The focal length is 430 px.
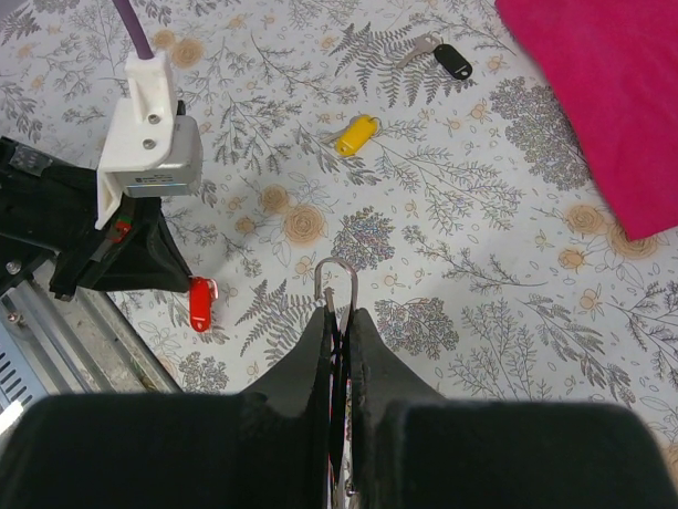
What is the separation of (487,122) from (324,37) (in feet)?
0.67

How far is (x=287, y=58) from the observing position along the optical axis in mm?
475

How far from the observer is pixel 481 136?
1.351 feet

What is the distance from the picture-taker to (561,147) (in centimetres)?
39.6

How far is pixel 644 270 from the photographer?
1.157 feet

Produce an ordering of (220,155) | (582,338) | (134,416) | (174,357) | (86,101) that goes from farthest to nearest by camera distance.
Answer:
(86,101) > (220,155) > (174,357) > (582,338) > (134,416)

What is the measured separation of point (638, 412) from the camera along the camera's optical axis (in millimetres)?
322

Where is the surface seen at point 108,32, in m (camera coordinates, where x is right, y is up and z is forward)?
(-0.278, 0.269, 0.527)

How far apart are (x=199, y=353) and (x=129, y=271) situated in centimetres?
10.3

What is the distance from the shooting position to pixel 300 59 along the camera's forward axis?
0.47 m

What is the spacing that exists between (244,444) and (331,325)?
0.295 feet

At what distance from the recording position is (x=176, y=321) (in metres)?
0.40

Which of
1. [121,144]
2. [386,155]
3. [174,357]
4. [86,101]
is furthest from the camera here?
[86,101]

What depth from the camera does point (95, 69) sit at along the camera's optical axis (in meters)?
0.51

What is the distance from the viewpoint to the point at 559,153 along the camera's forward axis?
395 mm

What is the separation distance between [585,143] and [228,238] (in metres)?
0.34

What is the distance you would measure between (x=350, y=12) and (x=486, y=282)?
1.096 feet

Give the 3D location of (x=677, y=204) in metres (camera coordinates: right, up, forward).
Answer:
(0.279, 0.041, 0.349)

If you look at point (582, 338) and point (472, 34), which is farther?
point (472, 34)

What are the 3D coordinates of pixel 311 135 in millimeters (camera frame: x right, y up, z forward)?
(-28, 120, 439)

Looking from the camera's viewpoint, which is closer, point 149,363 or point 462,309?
point 462,309

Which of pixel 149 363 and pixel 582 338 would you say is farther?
pixel 149 363
